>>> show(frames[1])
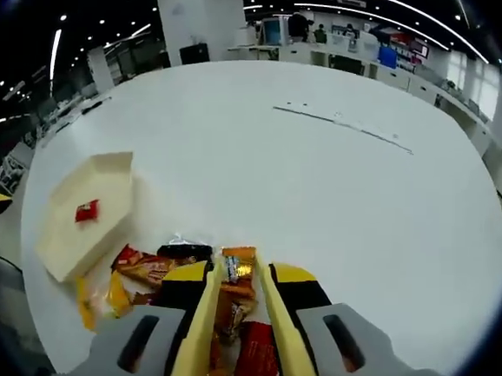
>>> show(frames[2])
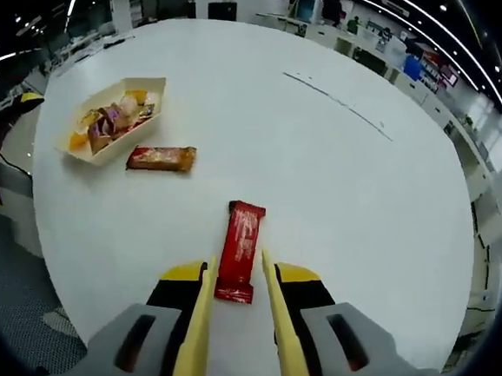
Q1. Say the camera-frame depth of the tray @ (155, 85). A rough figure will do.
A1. 10 inches

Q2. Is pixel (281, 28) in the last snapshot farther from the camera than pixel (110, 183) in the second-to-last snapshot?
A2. yes

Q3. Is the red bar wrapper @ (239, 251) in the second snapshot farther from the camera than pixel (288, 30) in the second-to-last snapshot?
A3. no

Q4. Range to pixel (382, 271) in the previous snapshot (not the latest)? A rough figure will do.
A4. 5 inches

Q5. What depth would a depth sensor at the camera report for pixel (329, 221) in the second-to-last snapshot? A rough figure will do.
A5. 6 inches

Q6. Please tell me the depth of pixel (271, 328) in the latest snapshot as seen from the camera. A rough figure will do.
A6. 5 inches

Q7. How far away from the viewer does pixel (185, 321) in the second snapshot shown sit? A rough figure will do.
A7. 2 inches

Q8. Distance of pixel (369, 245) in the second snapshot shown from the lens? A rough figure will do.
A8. 7 inches

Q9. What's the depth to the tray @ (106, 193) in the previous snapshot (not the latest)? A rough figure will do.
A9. 8 inches

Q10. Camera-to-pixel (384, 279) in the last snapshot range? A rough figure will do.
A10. 6 inches

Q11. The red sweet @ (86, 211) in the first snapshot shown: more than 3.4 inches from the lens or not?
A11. yes

